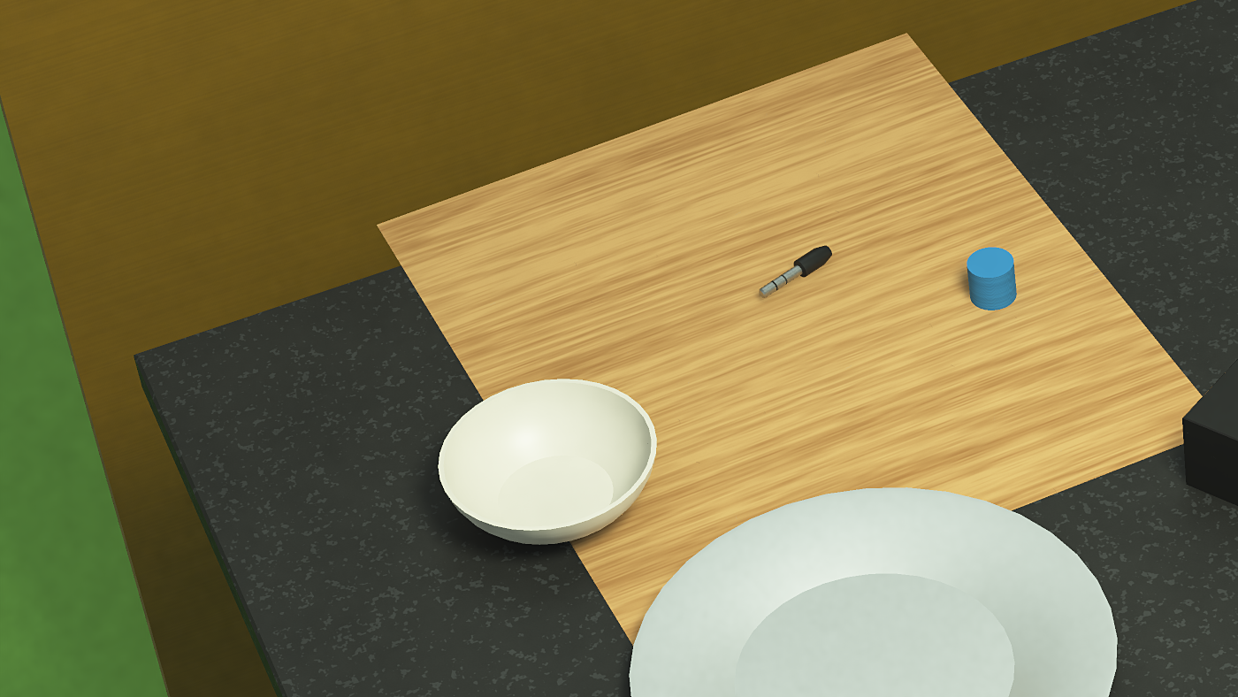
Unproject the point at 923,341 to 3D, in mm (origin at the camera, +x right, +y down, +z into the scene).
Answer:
(175, -4, 2529)

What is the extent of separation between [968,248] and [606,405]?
0.253m

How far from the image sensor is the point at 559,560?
7.985ft

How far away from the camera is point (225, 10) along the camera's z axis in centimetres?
286.6

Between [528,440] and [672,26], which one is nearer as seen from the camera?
[528,440]

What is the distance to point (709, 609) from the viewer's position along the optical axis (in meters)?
2.373

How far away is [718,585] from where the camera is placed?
2.385 metres

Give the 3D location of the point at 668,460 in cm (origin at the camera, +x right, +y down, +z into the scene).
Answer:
(2.8, 6.3, 248.3)

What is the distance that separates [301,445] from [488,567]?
16.0 cm

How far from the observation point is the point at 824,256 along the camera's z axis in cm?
258.4

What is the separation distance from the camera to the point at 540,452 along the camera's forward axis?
2.492 m

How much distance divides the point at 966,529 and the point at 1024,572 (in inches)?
1.83

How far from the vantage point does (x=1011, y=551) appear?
2375mm

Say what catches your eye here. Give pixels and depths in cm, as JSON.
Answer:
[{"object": "plug", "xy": [798, 269], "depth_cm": 257.9}]

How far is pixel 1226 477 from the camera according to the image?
7.832ft

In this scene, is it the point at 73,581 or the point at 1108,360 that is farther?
the point at 73,581

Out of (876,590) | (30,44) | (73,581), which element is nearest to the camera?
(876,590)

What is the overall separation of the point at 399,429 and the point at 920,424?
0.301 meters
